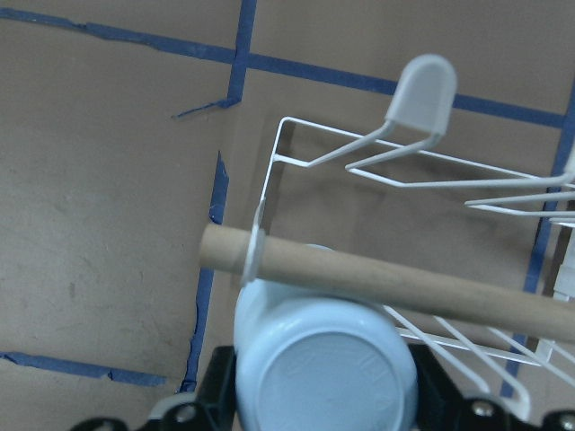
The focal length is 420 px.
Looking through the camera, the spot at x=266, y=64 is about 11.3 in away.
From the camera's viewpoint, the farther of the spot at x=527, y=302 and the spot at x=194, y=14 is the spot at x=194, y=14.
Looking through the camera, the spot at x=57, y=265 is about 11.7 in away.
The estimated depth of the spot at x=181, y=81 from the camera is 11.3 in.
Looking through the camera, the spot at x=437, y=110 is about 5.5 in away.
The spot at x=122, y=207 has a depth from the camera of 11.6 in.
